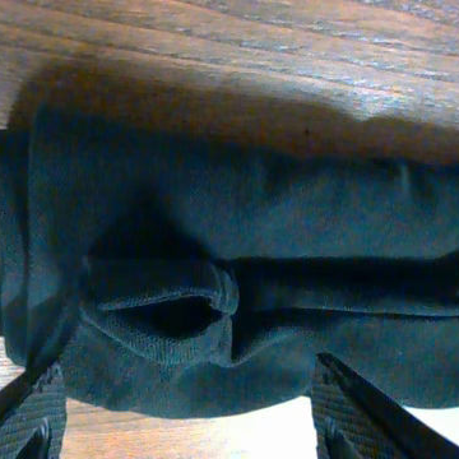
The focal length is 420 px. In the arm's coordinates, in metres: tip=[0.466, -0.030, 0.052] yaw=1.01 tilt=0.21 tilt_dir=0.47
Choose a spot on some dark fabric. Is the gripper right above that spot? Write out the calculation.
Dark fabric: pixel (407, 267)
Where the gripper would land: (178, 334)
Gap right in the image ≈ 0.084 m
Gap up in the image ≈ -0.008 m, after correcting for the viewing angle (in raw pixels, the point is above the landing spot)
Image right, in the arm's axes = (cos(yaw), sin(yaw)) = (cos(1.01), sin(1.01)) = (0.532, 0.847)
Image up, in the arm's axes = (-sin(yaw), cos(yaw)) = (-0.847, 0.532)
Move = gap right × image right + gap up × image up = 0.084 × (0.532, 0.847) + (-0.008) × (-0.847, 0.532) = (0.051, 0.067) m
New position = tip + move = (0.466, -0.030) + (0.051, 0.067) = (0.517, 0.037) m
Distance to move = √(0.051² + 0.067²) = 0.084 m
Lined up (within 0.02 m)? 0.084 ≥ 0.02, so no
